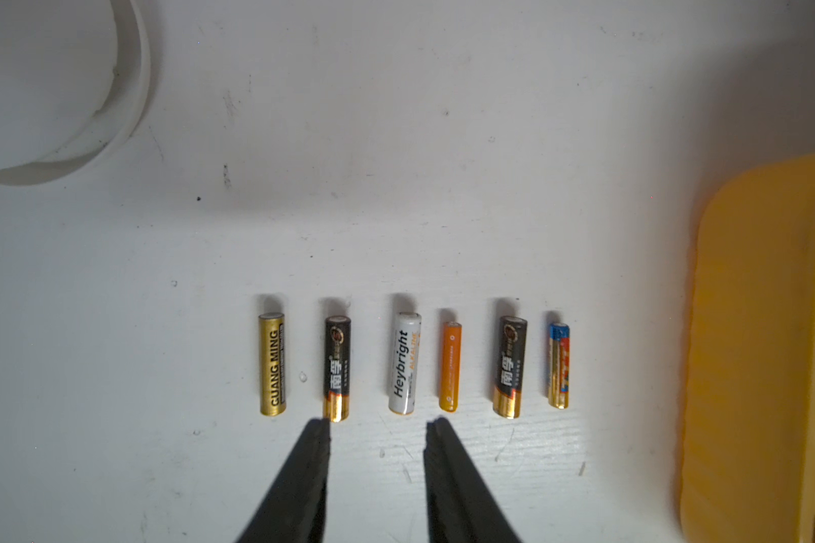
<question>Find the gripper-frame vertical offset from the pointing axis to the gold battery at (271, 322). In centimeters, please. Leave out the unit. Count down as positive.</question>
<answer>2.7</answer>
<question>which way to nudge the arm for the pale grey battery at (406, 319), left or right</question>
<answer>right</answer>
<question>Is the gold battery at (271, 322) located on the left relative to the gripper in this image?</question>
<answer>Yep</answer>
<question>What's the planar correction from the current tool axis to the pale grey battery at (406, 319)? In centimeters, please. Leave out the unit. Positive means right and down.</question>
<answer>(1.4, 2.8)</answer>
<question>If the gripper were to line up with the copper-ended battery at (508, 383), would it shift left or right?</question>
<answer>right</answer>
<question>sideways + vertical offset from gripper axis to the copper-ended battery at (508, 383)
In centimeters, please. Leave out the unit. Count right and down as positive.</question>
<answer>(6.8, 5.8)</answer>
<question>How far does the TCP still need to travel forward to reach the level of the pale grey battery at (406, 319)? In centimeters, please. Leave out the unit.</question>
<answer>8.0</answer>
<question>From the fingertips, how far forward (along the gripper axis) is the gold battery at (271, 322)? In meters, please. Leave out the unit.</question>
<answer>0.077</answer>
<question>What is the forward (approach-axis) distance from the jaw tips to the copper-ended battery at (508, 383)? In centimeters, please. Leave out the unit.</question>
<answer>6.7</answer>
